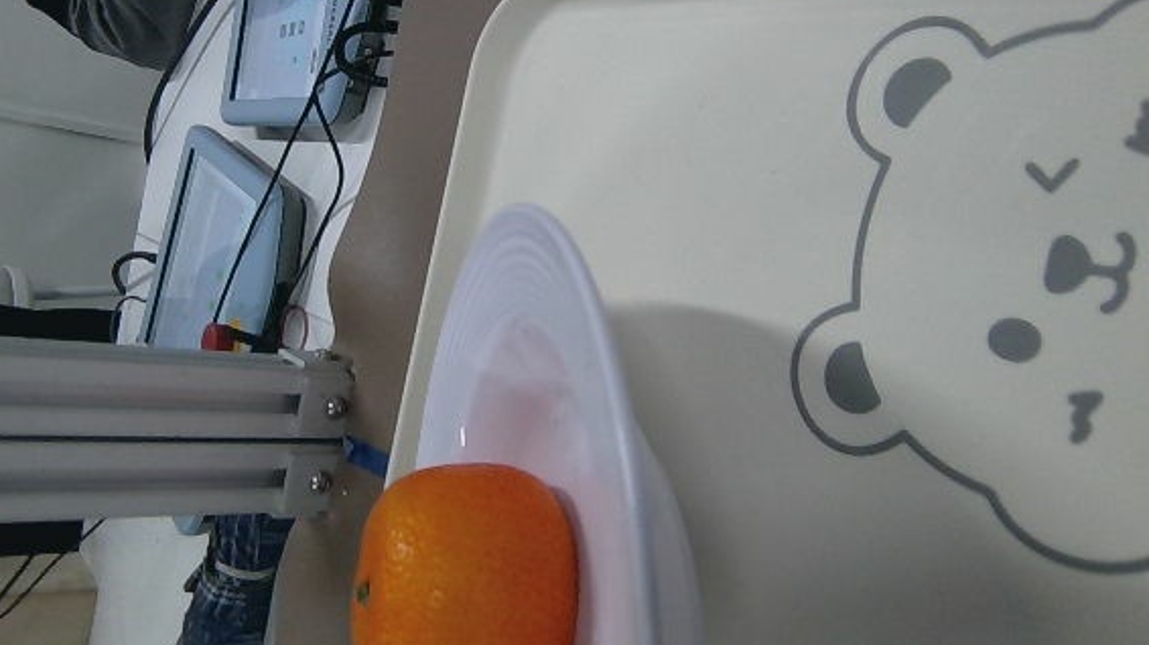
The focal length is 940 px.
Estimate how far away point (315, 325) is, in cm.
66.4
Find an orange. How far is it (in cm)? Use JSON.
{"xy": [465, 579], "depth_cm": 18.4}
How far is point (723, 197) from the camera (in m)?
0.26
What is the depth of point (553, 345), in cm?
24.7
